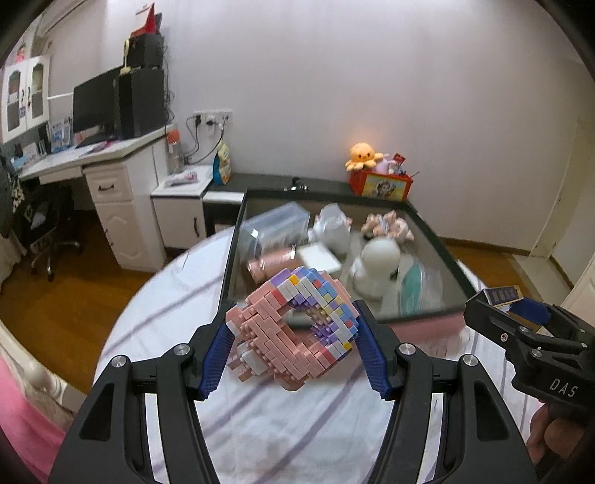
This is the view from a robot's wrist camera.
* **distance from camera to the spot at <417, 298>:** 21.3cm
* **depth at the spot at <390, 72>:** 95.3cm
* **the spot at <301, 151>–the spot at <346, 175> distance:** 32.0cm
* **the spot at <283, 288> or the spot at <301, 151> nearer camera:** The spot at <283, 288>
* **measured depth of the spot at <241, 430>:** 13.7cm
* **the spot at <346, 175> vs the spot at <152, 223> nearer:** The spot at <152, 223>
